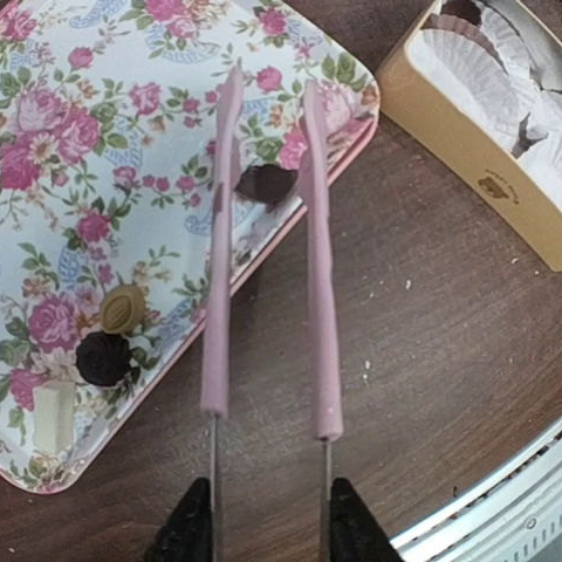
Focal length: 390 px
Would a gripper nudging the flowered tray seen at (x=47, y=178) straight to the image's closest side edge push it right or left? Answer: Left
If the flowered tray seen at (x=47, y=178) must leave the photo by the nearest side, which way does it travel, right or left? Answer: Left
